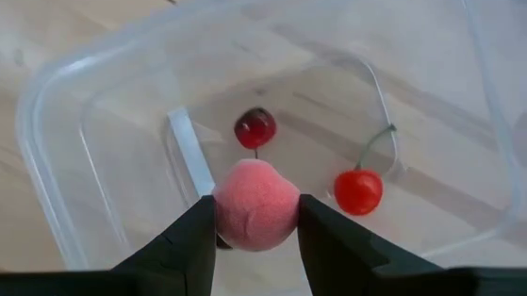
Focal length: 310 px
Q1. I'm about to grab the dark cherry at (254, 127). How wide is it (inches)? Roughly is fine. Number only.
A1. 1

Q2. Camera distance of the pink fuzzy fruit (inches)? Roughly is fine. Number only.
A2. 4

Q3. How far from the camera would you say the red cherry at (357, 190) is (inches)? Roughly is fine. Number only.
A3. 6

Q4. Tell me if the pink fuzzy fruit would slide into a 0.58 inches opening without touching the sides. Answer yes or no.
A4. no

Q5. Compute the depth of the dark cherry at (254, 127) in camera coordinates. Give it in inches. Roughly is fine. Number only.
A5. 7

